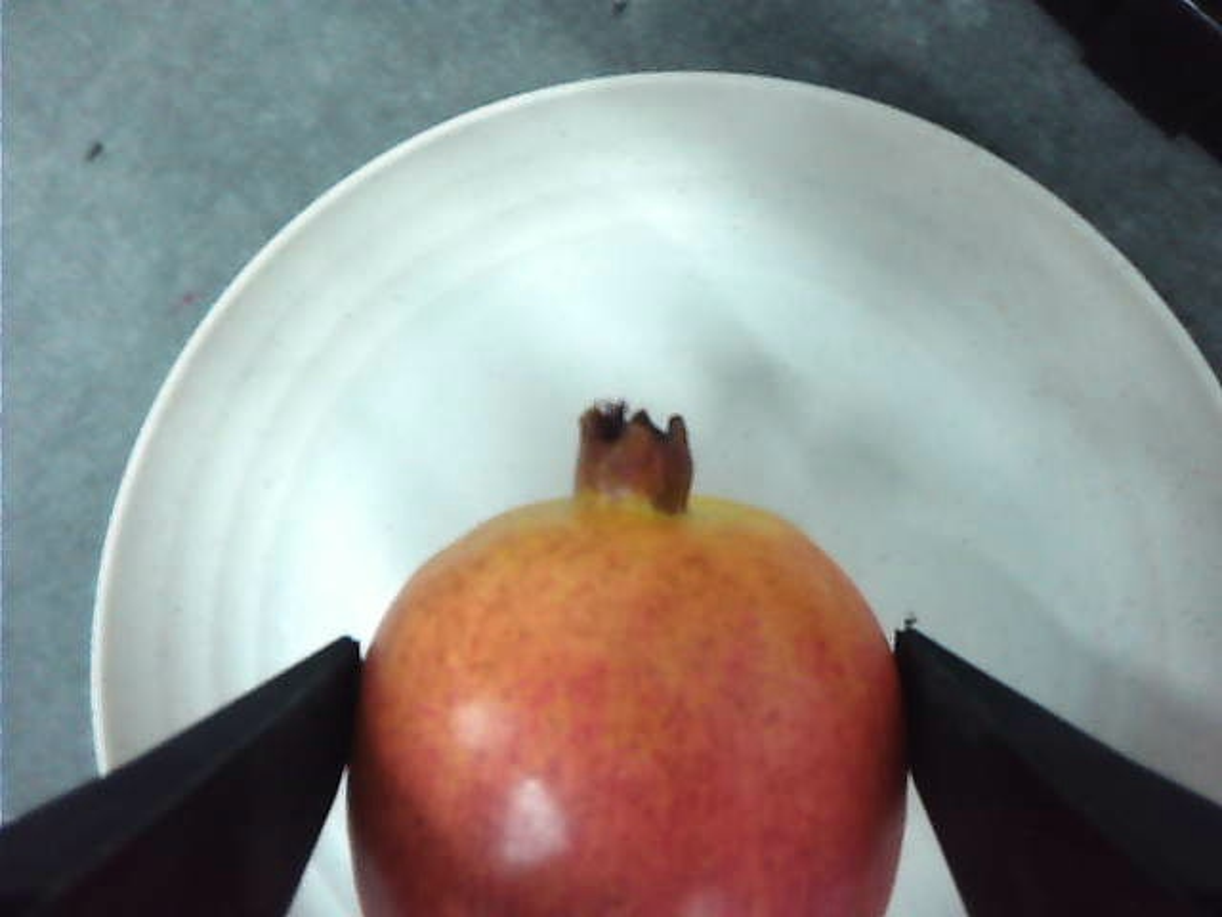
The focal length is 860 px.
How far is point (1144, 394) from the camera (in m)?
0.148
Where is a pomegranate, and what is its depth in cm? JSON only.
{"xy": [631, 709], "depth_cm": 9.2}
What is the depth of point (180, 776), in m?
0.085
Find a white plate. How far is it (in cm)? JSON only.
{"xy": [955, 308], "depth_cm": 15.8}
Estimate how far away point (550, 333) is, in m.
0.169
